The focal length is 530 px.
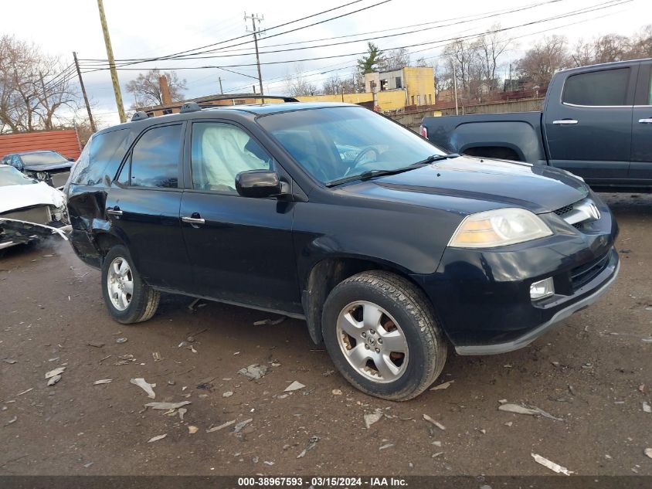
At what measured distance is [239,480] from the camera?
8.81 ft

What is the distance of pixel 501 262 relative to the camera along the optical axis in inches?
107

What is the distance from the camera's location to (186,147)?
4.13 meters

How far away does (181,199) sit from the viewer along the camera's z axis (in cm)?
405

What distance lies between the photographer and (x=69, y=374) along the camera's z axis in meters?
4.13

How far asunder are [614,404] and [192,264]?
2965 millimetres

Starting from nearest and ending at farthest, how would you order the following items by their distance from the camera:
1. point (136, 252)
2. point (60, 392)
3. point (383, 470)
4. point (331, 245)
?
point (383, 470)
point (331, 245)
point (60, 392)
point (136, 252)

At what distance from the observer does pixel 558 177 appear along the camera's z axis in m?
3.63

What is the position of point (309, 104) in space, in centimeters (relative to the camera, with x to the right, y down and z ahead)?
(-14, -114, 433)

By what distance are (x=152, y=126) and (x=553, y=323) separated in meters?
3.49

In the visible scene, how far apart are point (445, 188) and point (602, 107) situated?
439cm

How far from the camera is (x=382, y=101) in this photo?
63307 mm

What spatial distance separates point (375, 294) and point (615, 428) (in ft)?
4.65

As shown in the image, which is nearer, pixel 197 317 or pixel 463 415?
pixel 463 415

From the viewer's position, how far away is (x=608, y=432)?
2728 millimetres

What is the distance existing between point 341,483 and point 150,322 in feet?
10.1

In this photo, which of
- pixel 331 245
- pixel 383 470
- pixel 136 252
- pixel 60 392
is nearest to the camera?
pixel 383 470

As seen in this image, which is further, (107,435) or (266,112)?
(266,112)

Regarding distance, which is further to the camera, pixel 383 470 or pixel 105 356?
pixel 105 356

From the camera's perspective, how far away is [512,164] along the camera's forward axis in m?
4.05

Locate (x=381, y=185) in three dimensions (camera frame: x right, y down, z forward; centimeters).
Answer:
(35, -38, 337)

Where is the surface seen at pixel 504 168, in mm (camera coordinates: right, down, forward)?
(1272, -547, 3784)

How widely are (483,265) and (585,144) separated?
466 centimetres
